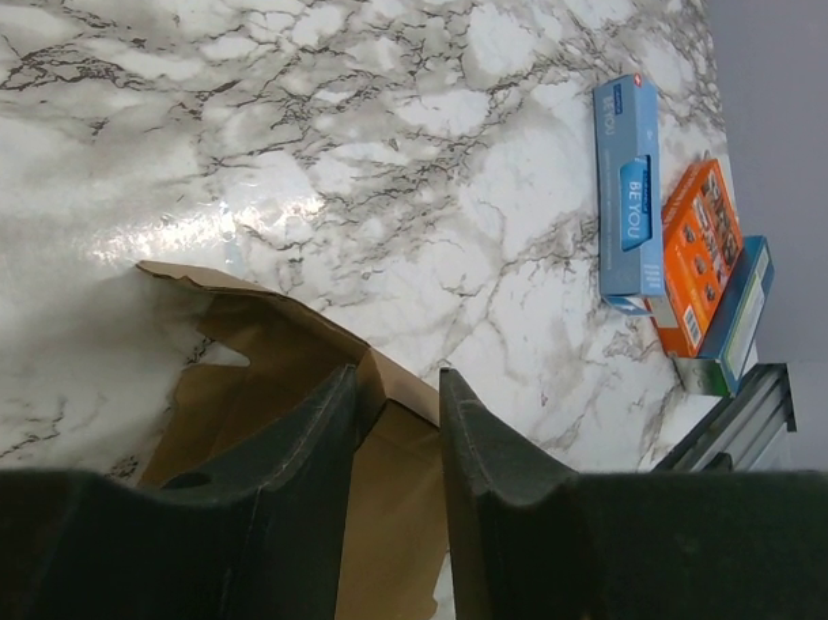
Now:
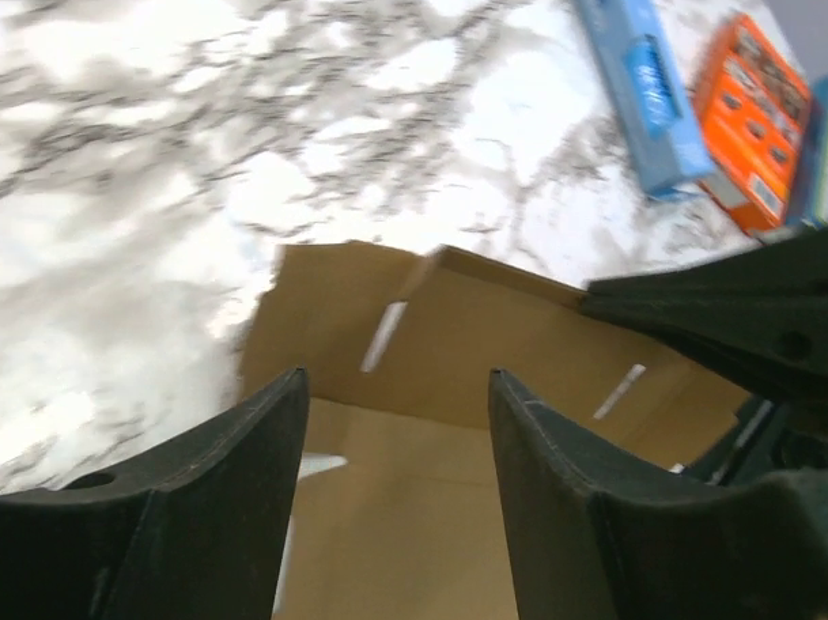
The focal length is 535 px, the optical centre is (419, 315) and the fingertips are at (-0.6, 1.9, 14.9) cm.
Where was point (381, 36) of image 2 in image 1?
[423, 69]
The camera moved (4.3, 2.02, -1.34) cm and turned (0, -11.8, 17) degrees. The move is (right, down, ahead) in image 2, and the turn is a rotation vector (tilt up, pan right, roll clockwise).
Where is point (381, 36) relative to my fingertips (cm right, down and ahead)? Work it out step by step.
Same point in image 1: (423, 69)
Lens distortion: small
Corrected for the turn = (423, 69) rotated by (0, 11.8, -17) degrees = (459, 60)
Disparity in x = 459 - 381 = 78 px
Pixels from centre = 459 - 419 = 40 px
Depth = (focal length × move right - pixels from centre × move ahead) / disparity = (535 × 4.3 - 40 × (-1.34)) / 78 = (2300.5 - (-53.6)) / 78 = 2354.1 / 78 = 30.2 cm
Right of the camera ≈ -2.2 cm
Down from the camera ≈ -16.0 cm
Offset = (right, down, depth) - fingertips = (-2.2, -16.0, 30.2) - (-0.6, 1.9, 14.9) = (-1.6, -17.9, 15.3) cm
Is that point where the fingertips would close? no
